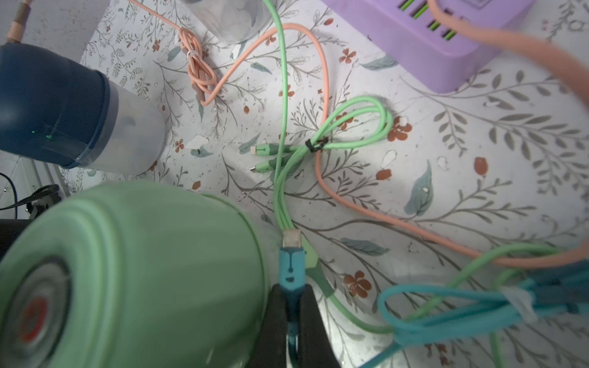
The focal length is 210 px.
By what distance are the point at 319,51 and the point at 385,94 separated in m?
0.060

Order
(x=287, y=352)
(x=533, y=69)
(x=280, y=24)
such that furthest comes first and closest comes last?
(x=280, y=24), (x=533, y=69), (x=287, y=352)

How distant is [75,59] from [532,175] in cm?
72.4

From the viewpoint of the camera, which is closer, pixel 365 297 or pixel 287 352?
pixel 287 352

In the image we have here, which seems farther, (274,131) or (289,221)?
(274,131)

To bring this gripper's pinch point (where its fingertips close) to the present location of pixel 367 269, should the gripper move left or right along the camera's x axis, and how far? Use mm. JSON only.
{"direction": "right", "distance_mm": 46}

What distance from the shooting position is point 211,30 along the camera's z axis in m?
0.203

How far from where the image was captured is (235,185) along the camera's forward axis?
0.184 m

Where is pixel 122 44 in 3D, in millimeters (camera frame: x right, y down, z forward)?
(-276, -206, 335)

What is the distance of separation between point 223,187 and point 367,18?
0.165m

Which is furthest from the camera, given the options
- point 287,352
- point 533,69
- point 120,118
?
point 120,118

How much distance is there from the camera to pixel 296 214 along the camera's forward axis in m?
0.154

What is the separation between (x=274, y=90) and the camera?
7.27 inches

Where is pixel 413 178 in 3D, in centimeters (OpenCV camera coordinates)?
(7.5, -0.1, 12.7)

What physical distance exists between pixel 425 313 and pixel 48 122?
0.934ft

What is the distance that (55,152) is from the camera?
17.1cm

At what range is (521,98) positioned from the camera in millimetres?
112

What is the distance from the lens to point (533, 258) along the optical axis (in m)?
0.099

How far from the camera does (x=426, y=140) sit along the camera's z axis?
0.417 ft

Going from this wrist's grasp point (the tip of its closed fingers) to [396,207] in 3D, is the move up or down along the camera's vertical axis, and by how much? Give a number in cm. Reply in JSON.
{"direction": "up", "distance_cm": 3.5}

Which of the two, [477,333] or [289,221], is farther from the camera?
[289,221]

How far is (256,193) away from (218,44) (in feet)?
0.557

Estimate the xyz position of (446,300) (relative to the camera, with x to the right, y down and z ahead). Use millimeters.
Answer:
(83, 60, 110)

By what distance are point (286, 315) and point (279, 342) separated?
0.060ft

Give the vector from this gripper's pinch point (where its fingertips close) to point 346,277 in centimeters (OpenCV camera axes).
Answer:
(3.4, 0.8, 3.7)

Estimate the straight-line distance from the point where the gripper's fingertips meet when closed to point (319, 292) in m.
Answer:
0.049

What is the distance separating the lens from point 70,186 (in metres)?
0.322
